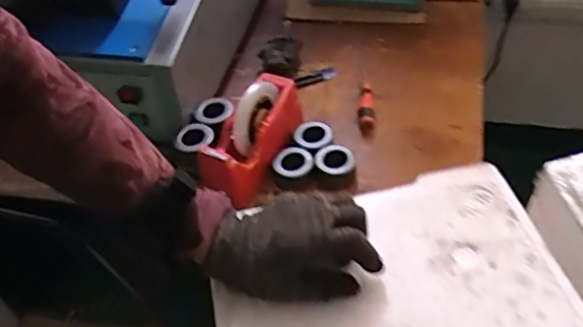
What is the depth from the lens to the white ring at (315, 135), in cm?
88.5
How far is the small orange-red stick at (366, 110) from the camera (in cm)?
94.2
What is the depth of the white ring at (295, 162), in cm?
84.6
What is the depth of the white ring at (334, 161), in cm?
84.6
